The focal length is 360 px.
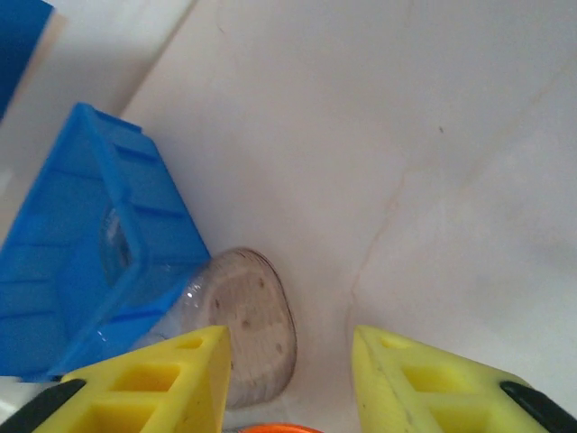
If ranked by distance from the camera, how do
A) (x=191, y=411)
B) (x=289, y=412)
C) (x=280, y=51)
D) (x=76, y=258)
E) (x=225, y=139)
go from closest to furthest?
(x=191, y=411) < (x=289, y=412) < (x=280, y=51) < (x=225, y=139) < (x=76, y=258)

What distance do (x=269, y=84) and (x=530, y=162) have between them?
246 millimetres

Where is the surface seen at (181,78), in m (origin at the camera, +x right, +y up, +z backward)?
(-0.137, 0.180, -0.459)

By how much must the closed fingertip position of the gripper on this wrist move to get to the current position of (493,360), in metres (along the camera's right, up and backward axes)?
(0.132, -0.059, -0.132)

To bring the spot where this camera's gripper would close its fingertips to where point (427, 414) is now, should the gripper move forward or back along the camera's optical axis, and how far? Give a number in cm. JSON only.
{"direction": "back", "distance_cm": 3.9}

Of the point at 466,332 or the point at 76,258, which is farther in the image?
the point at 76,258

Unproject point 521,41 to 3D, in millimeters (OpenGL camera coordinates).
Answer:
(158, 118, -235)

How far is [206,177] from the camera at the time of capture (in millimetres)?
409

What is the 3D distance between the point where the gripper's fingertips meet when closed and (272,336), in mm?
249

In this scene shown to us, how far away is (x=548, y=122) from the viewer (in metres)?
0.222

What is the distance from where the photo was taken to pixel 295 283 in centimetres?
32.1

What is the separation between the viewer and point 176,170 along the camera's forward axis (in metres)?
0.443

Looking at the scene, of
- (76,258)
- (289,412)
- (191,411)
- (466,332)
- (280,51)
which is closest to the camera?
(191,411)

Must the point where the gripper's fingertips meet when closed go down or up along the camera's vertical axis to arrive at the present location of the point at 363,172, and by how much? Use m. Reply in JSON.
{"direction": "up", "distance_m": 0.070}

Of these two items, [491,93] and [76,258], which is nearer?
[491,93]

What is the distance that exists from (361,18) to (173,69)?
0.270m

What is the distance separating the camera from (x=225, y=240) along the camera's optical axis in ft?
1.244

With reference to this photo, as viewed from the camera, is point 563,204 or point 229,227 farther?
point 229,227

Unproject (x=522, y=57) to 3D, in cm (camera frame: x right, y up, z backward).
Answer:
(15.7, 10.6, -23.4)

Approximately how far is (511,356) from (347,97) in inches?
9.02

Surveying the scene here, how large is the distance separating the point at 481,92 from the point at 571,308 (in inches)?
5.88

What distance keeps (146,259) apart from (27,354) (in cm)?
36.5

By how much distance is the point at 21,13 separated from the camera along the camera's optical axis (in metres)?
0.398

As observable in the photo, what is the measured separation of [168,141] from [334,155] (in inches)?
9.85

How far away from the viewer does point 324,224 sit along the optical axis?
310mm

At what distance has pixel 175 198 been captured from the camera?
0.416m

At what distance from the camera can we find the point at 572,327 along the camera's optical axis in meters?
0.205
